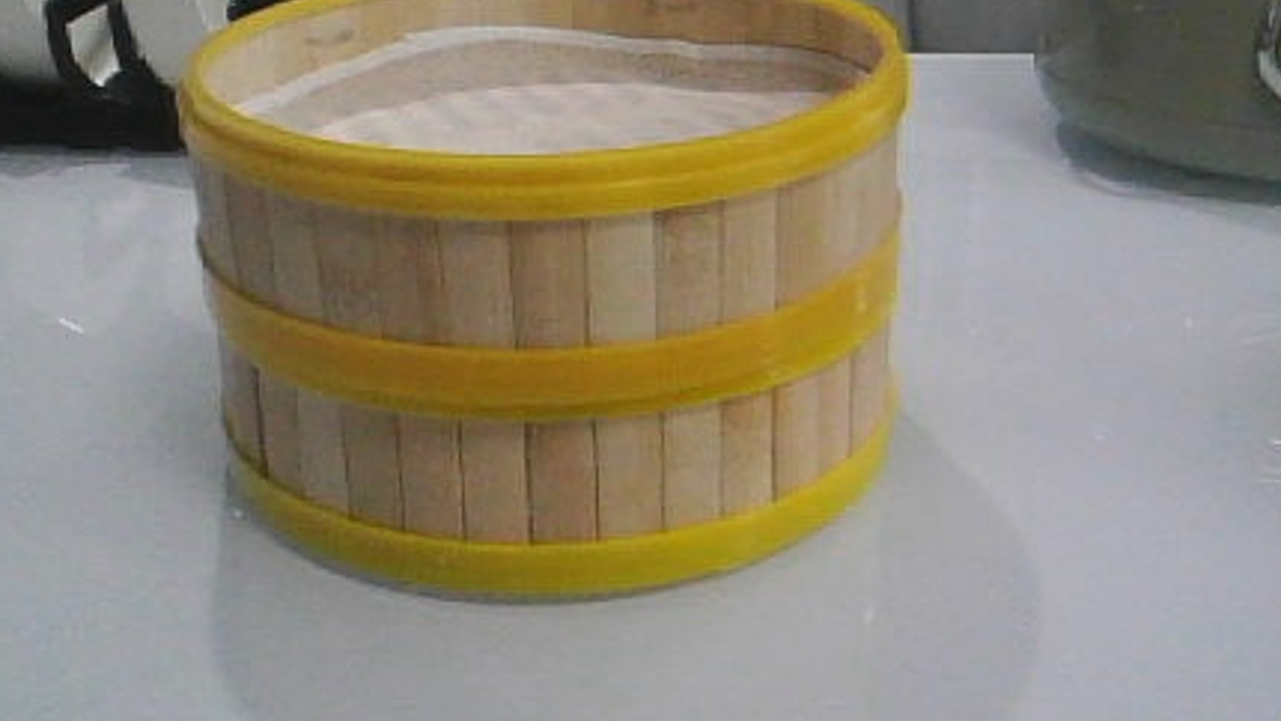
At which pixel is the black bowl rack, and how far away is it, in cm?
(123, 114), 76.7 cm
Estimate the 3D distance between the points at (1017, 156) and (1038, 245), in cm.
13.3
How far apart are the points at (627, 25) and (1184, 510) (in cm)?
26.2
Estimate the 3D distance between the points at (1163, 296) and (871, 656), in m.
0.278
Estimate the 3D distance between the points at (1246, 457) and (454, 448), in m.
0.264
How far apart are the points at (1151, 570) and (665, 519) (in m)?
0.141
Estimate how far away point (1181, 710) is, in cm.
36.2
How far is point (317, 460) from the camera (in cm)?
40.7
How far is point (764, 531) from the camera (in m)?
0.413
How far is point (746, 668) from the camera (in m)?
0.381
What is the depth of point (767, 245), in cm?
37.8
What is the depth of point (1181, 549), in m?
0.430
